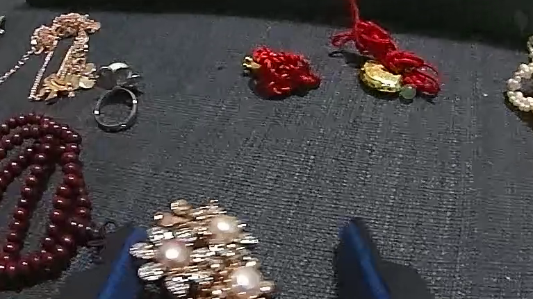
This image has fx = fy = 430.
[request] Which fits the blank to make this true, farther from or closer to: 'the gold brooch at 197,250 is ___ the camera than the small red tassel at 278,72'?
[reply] Closer to.
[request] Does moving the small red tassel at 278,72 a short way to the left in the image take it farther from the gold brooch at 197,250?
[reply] No.
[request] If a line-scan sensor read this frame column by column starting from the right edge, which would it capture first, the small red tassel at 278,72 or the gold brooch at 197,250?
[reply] The small red tassel.
